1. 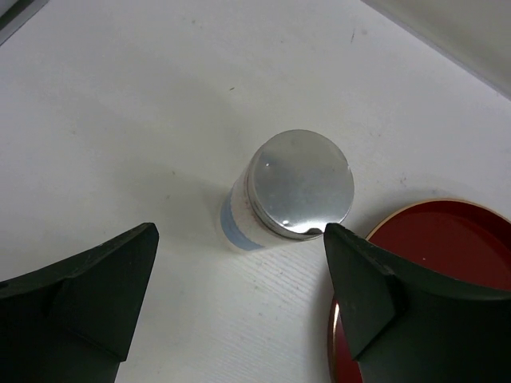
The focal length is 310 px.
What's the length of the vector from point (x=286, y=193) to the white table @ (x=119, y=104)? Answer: Point (x=286, y=193) and the white table @ (x=119, y=104) are 22.3 cm apart.
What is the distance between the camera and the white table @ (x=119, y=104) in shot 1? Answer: The image puts the white table @ (x=119, y=104) in shot 1 at a depth of 30.2 cm.
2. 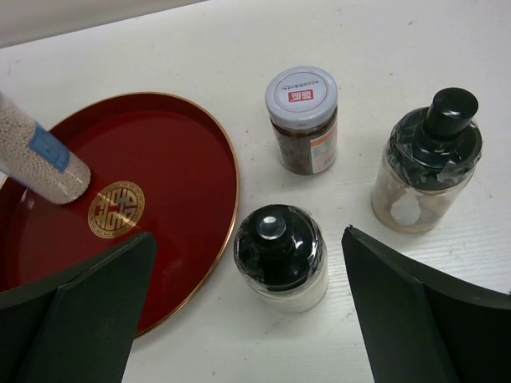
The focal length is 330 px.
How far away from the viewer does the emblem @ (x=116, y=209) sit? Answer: Measured from the camera, the emblem @ (x=116, y=209) is 37.4 cm away.
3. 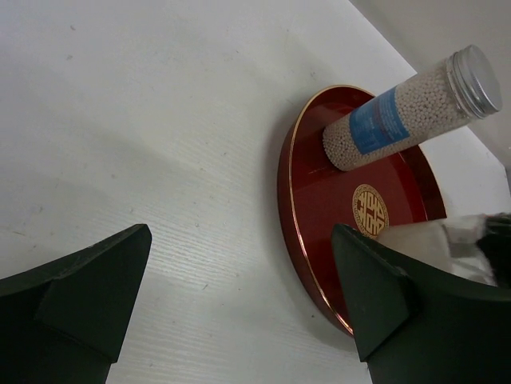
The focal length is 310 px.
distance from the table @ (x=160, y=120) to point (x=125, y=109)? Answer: Between the table @ (x=160, y=120) and point (x=125, y=109), the distance is 2.6 cm.
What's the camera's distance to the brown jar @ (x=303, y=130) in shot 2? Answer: In camera coordinates, the brown jar @ (x=303, y=130) in shot 2 has a depth of 27.7 cm.
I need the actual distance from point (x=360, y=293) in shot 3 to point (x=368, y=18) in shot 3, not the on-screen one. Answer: Measured point to point, point (x=360, y=293) in shot 3 and point (x=368, y=18) in shot 3 are 54.0 cm apart.
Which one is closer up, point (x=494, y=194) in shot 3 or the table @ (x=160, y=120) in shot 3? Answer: Out of point (x=494, y=194) in shot 3 and the table @ (x=160, y=120) in shot 3, closest to the camera is the table @ (x=160, y=120) in shot 3.
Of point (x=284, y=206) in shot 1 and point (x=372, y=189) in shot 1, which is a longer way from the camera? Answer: Seen from the camera, of point (x=284, y=206) in shot 1 and point (x=372, y=189) in shot 1 the further one is point (x=372, y=189) in shot 1.
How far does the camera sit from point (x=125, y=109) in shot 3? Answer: Point (x=125, y=109) in shot 3 has a depth from the camera of 22.2 cm.
